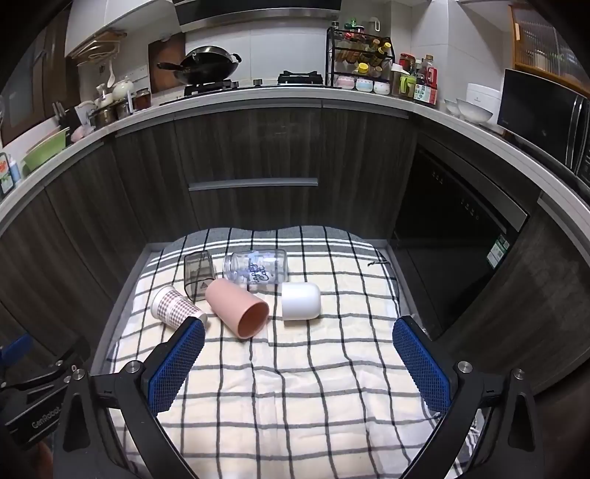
Q1. In this image, which is closer: the cloth at 320,398 or the paper cup at 170,306?
A1. the cloth

Q2. Before I go further, how long is the pink cup at 242,311?
A2. roughly 0.120 metres

Q3. Estimate how far the pink cup at 242,311 lies from the cloth at 320,398 in the physical scene.
A3. roughly 0.180 metres

